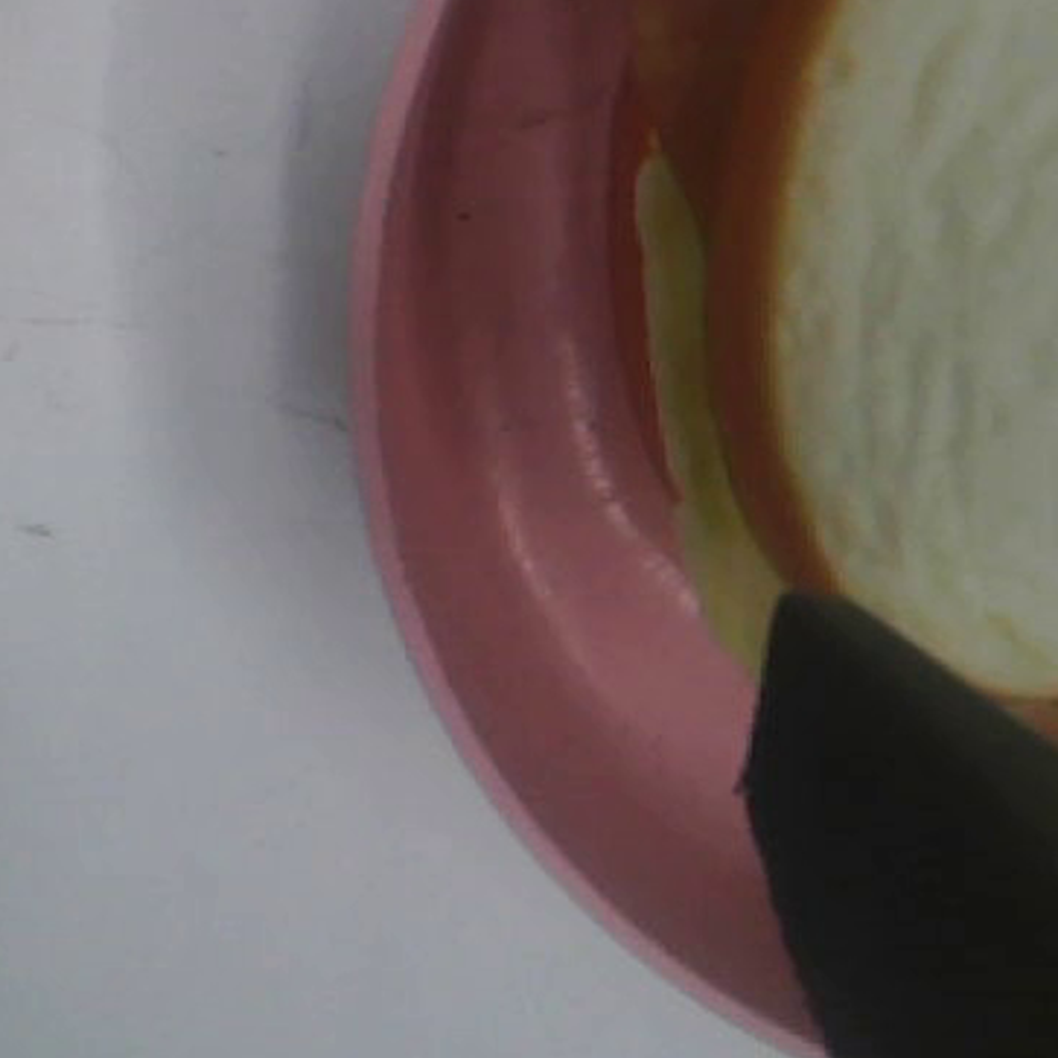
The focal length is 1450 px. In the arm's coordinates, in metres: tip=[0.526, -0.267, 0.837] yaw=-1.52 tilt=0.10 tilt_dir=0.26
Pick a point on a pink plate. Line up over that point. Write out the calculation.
Pink plate: pixel (523, 508)
Where the gripper would land: (359, 460)
Error right in the image: about 0.022 m
Error up in the image: about -0.013 m
Image right, in the arm's axes = (cos(yaw), sin(yaw)) = (cos(-1.52), sin(-1.52)) = (0.051, -0.999)
Image up, in the arm's axes = (-sin(yaw), cos(yaw)) = (0.999, 0.051)
Move = error right * image right + error up * image up = 0.022 * (0.051, -0.999) + (-0.013) * (0.999, 0.051) = (-0.012, -0.023) m
New position = tip + move = (0.526, -0.267) + (-0.012, -0.023) = (0.514, -0.290) m
Length of the move = sqrt((-0.012)^2 + (-0.023)^2) = 0.026 m
Lined up before the move (within 0.02 m)? 0.026 >= 0.02, so no
